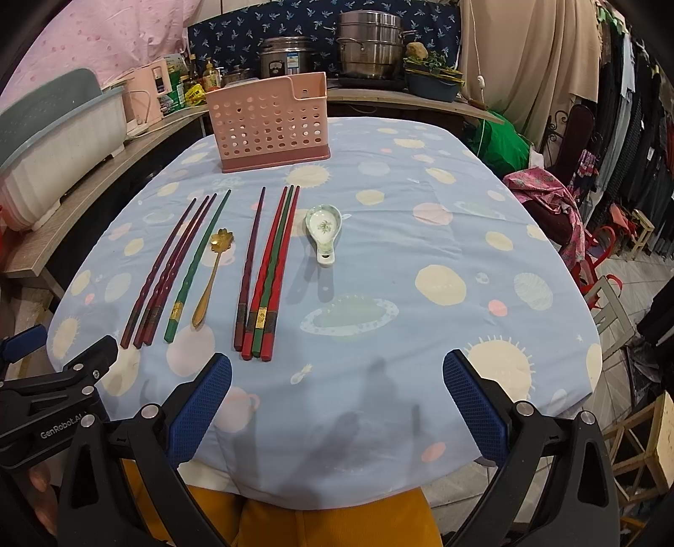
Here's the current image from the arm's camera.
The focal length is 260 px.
[request] How far is the point at (192, 278) beyond the point at (269, 389) as seen from the camera? (Unit: m)
[reply] 0.065
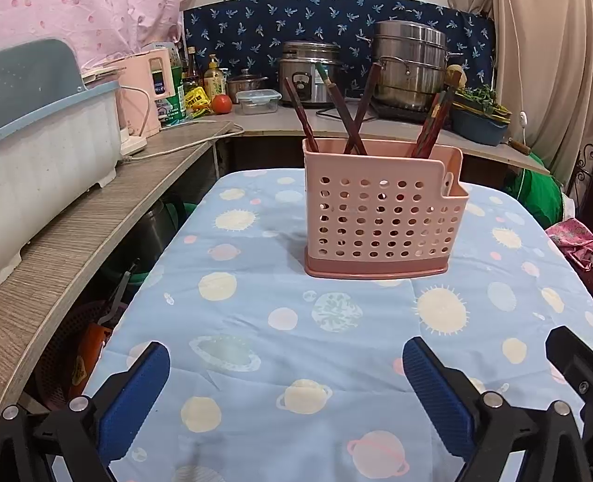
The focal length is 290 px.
[request] How far is the point at (474, 146) beyond the point at (97, 378) as seen from the camera? (Unit: m)
[reply] 0.544
